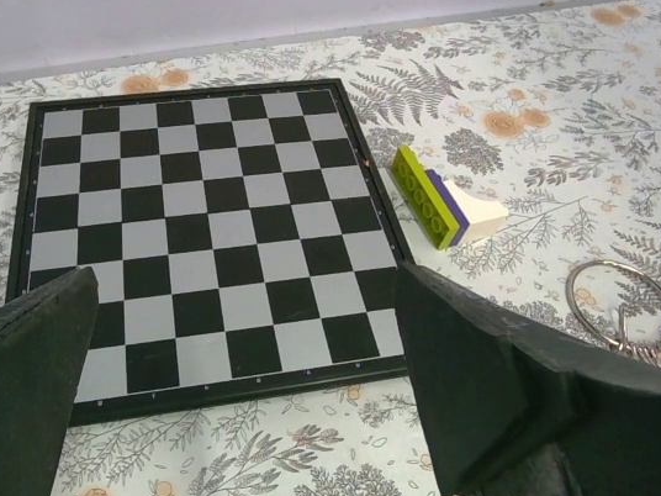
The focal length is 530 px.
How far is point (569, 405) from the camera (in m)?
0.07
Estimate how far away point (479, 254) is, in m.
0.46
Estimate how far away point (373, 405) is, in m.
0.37
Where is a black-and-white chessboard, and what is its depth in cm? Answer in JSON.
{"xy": [200, 191], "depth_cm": 45.8}
